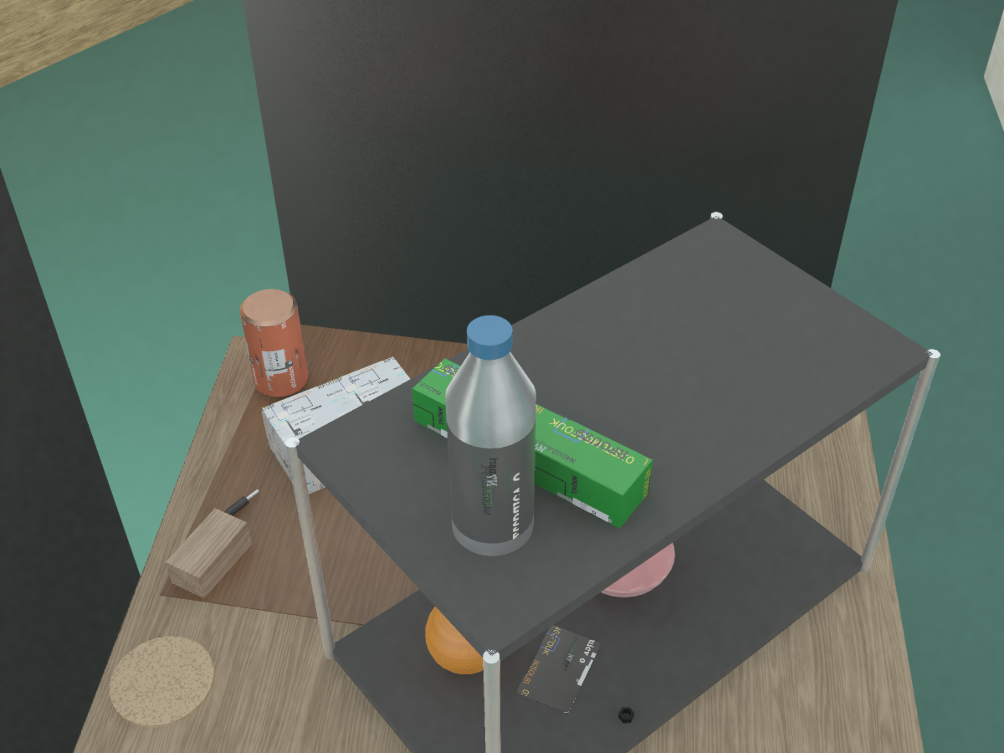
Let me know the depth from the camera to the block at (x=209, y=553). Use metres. Around 1.262 m.
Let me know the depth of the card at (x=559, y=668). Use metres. Around 1.186 m.
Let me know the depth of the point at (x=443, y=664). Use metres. Around 1.155 m.
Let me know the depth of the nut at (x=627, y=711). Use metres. Around 1.149 m.
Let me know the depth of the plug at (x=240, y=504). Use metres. Around 1.345 m.
